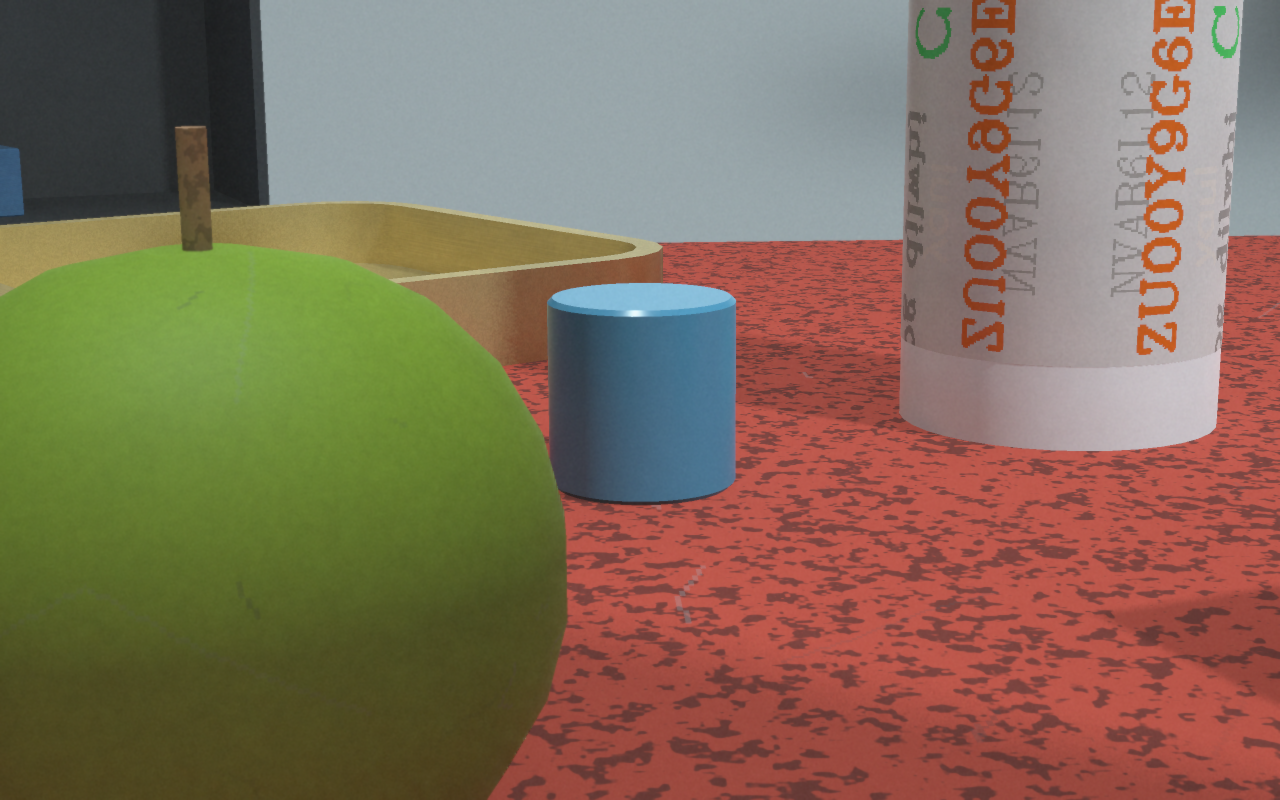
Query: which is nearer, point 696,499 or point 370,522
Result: Point 370,522.
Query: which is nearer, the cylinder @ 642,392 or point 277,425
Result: Point 277,425.
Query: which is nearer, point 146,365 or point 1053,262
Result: Point 146,365.
